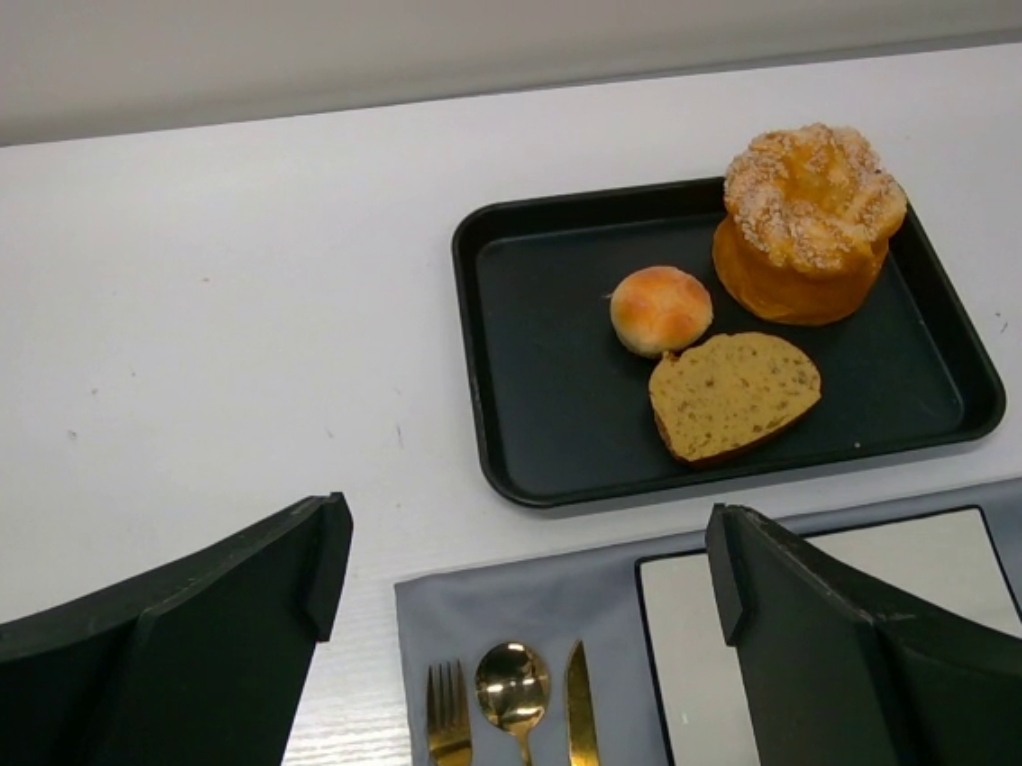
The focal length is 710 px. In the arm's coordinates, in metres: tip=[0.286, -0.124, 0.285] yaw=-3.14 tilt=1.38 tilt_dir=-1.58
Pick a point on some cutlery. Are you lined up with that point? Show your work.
Cutlery: at (512, 693)
Going straight down, the gripper lands at: (527, 700)
Error right in the image ≈ -0.008 m
Error up in the image ≈ 0.004 m
Image right, in the arm's axes = (cos(yaw), sin(yaw)) = (cos(-3.14), sin(-3.14)) = (-1.000, -0.002)
Image up, in the arm's axes = (-sin(yaw), cos(yaw)) = (0.002, -1.000)
Move = error right · image right + error up · image up = -0.008 · (-1.000, -0.002) + 0.004 · (0.002, -1.000) = (0.008, -0.004) m
Goal = tip + move = (0.286, -0.124) + (0.008, -0.004) = (0.294, -0.128) m
Length of the move = √(0.008² + (-0.004)²) = 0.009 m
Lined up (within 0.02 m)? 0.009 < 0.02, so yes
